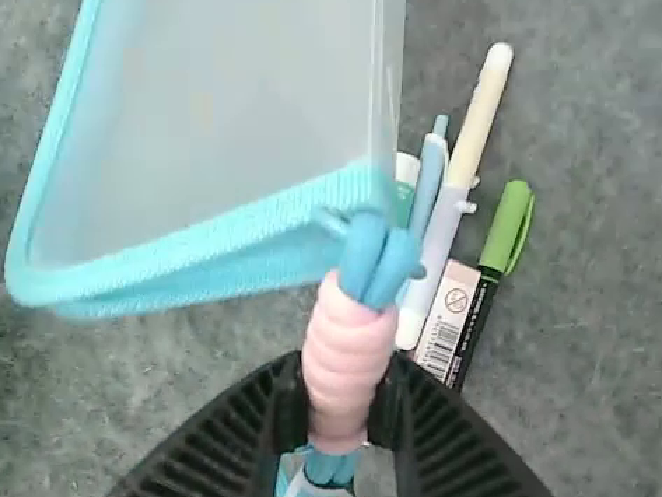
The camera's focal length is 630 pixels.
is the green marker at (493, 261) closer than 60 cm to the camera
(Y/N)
Y
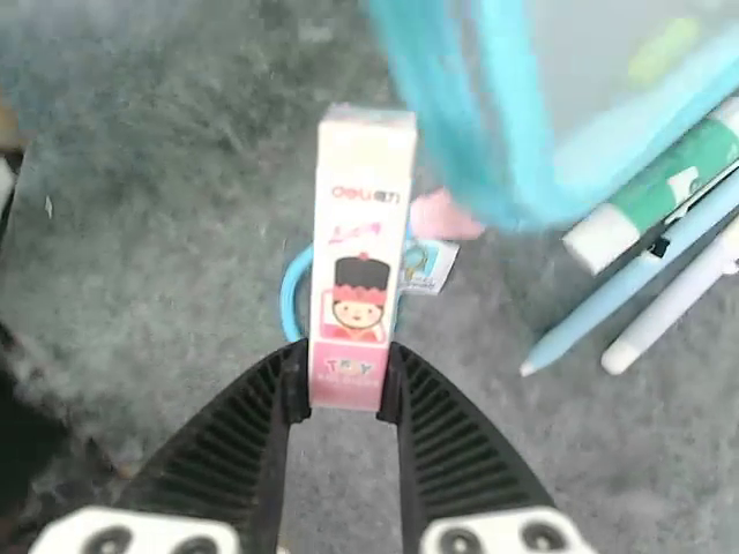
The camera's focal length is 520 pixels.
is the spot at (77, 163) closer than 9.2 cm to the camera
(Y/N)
N
